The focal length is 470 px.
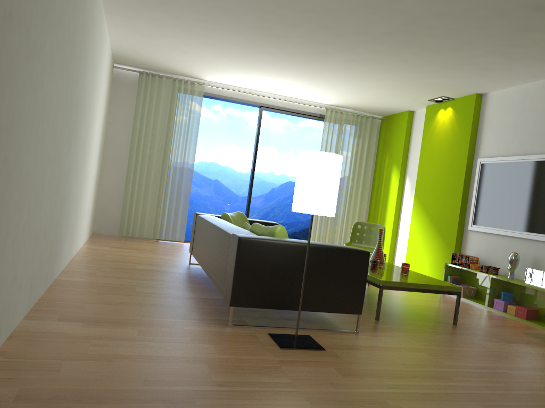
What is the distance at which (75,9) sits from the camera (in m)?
3.26

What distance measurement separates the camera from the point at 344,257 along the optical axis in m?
3.42

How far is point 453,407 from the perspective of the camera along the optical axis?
2.35 meters

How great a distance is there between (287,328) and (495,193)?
12.1ft

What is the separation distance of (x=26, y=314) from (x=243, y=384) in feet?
5.00

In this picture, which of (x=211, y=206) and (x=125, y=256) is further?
(x=211, y=206)

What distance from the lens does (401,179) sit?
7760 mm

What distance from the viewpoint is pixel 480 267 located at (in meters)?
5.54

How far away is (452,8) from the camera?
383 centimetres

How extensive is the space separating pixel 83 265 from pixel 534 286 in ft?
14.8

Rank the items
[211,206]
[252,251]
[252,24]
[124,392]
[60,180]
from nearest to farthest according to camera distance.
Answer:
[124,392]
[252,251]
[60,180]
[252,24]
[211,206]

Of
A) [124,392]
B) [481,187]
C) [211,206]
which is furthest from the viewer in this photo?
[211,206]

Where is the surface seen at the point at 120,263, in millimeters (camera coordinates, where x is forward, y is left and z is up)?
(5095, 1640, -641)

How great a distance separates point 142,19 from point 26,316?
3457 mm

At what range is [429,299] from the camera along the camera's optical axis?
5365 millimetres

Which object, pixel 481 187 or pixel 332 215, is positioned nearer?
pixel 332 215

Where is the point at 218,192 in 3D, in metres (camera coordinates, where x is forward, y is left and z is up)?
(14.08, 1.61, 0.36)

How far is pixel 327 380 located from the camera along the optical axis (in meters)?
2.48

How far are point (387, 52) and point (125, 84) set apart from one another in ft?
13.7

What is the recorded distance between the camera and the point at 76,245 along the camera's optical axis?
529cm

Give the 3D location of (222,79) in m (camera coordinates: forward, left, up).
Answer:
(7.34, 0.78, 1.93)

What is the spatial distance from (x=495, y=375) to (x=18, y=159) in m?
2.98

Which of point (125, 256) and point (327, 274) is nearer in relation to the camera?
point (327, 274)
